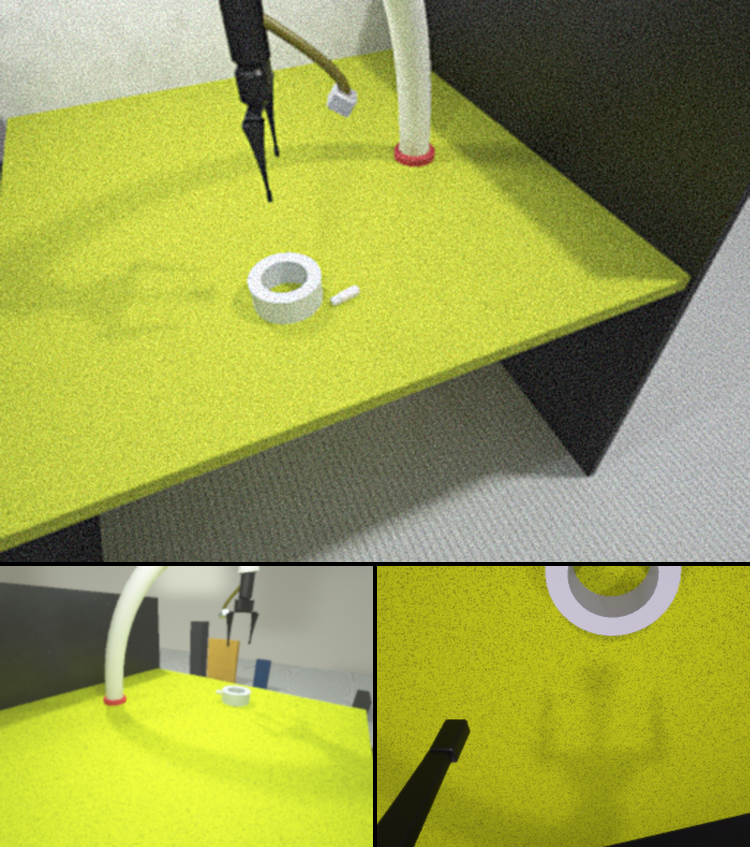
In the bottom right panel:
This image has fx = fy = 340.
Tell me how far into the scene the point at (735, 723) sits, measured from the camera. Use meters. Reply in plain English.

From the viewpoint of this photo, the point at (735, 723) is 0.421 meters away.

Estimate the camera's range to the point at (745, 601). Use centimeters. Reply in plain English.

The depth of the point at (745, 601) is 31.4 centimeters.

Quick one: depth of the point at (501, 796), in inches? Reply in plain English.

Measured from the camera, the point at (501, 796) is 21.7 inches away.

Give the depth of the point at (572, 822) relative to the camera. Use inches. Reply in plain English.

In camera coordinates, the point at (572, 822) has a depth of 23.0 inches.

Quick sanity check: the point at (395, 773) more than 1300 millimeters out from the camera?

no

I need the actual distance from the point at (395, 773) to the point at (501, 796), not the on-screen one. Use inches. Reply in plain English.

A string stretched from the point at (395, 773) to the point at (501, 796) would measure 5.9 inches.

